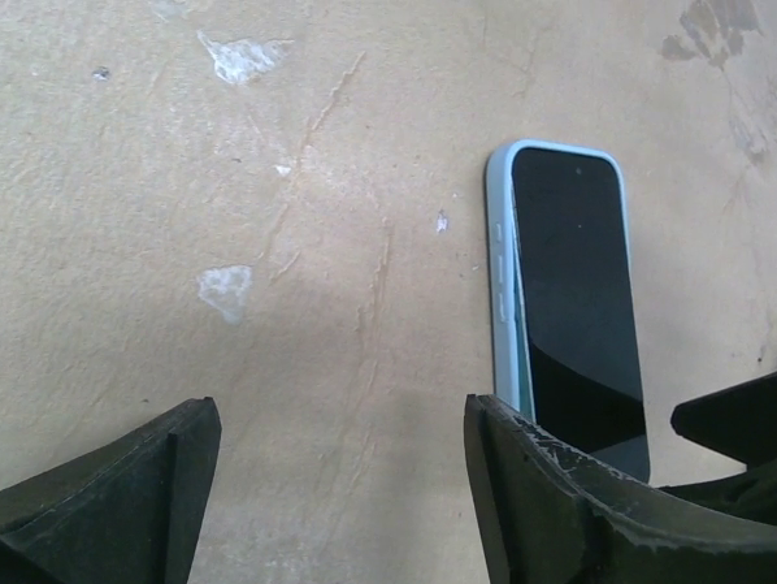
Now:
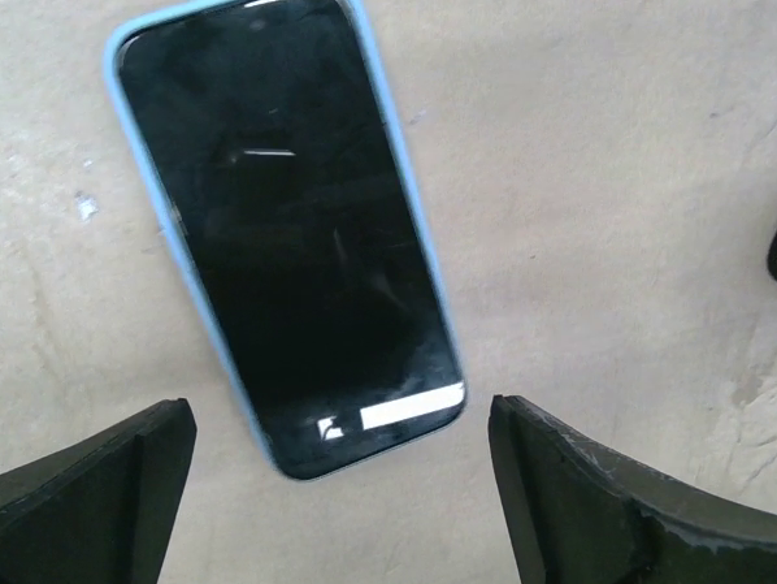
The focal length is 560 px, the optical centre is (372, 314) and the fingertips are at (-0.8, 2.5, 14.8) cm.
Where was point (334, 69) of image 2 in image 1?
[609, 219]
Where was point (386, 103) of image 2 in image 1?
[628, 254]
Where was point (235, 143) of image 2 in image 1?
[559, 238]
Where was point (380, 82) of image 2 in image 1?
[627, 239]
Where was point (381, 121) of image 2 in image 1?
[627, 263]
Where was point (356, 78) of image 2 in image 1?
[618, 231]
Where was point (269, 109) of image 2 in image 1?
[577, 224]
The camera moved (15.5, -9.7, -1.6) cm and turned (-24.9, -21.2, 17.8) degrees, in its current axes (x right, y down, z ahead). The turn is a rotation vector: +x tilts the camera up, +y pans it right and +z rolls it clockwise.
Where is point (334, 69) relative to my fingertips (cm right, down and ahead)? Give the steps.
Same point in image 1: (609, 219)
Lens distortion: small
Without the rotation = (609, 219) rotated by (24.9, 21.2, -17.8) degrees = (916, -325)
Shift in x = 916 - 334 = 582 px
Pixels from centre = 916 - 372 = 544 px
Depth = (focal length × move right - pixels from centre × move ahead) / shift = (560 × 15.5 - 544 × (-1.6)) / 582 = (8680 - (-870.4)) / 582 = 9550.4 / 582 = 16.4 cm
Right of the camera = (x - centre x) × depth / focal length = (334 - 372) × 16.4 / 560 = -1.1 cm
Down from the camera = (y - centre y) × depth / focal length = (69 - 314) × 16.4 / 560 = -7.2 cm
Offset = (right, down, depth) - fingertips = (-1.1, -7.2, 16.4) - (-0.8, 2.5, 14.8) = (-0.3, -9.7, 1.6) cm
Is that point where the fingertips would close? no
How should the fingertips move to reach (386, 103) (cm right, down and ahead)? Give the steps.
Same point in image 1: (628, 254)
Lens distortion: small
Without the rotation = (628, 254) rotated by (24.9, 21.2, -17.8) degrees = (957, -274)
Shift in x = 957 - 386 = 571 px
Pixels from centre = 957 - 372 = 585 px
Depth = (focal length × move right - pixels from centre × move ahead) / shift = (560 × 15.5 - 585 × (-1.6)) / 571 = (8680 - (-936)) / 571 = 9616 / 571 = 16.8 cm
Right of the camera = (x - centre x) × depth / focal length = (386 - 372) × 16.8 / 560 = 0.4 cm
Down from the camera = (y - centre y) × depth / focal length = (103 - 314) × 16.8 / 560 = -6.3 cm
Offset = (right, down, depth) - fingertips = (0.4, -6.3, 16.8) - (-0.8, 2.5, 14.8) = (1.2, -8.8, 2.0) cm
Is that point where the fingertips would close? no
